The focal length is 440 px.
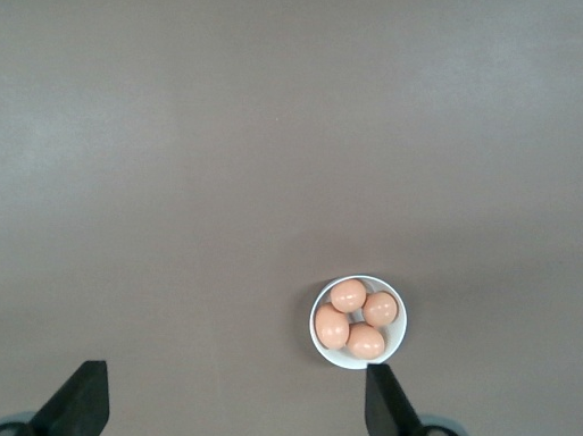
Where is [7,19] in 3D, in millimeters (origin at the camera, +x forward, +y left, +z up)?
(515, 348, 243)

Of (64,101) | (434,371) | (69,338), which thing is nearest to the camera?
(64,101)

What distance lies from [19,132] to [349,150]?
1.365ft

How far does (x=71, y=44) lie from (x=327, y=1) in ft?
1.055

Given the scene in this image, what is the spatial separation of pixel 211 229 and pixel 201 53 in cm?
22.1

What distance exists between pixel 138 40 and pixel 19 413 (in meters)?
0.516

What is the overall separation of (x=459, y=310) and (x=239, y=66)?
42.9cm

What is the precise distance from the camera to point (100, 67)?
1.737 ft

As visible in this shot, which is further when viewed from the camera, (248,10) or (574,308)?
(574,308)

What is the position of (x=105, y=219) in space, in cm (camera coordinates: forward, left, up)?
(55.1, 23.9, -0.2)

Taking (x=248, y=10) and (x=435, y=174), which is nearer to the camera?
(x=248, y=10)

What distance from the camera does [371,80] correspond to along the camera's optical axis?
55.5 cm

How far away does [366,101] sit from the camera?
0.558m

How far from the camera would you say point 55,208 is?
21.45 inches

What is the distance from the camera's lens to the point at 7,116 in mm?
528

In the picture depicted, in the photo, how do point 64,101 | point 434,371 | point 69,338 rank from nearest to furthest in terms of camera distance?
point 64,101 < point 69,338 < point 434,371

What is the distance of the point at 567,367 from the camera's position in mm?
618

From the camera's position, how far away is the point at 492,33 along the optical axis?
560 millimetres

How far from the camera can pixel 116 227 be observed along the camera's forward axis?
0.553 metres

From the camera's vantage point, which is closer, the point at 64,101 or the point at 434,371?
the point at 64,101

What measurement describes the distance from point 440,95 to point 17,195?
0.552 metres

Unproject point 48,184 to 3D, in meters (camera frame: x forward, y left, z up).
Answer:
(0.541, 0.309, 0.043)

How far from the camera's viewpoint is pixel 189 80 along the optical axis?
539mm
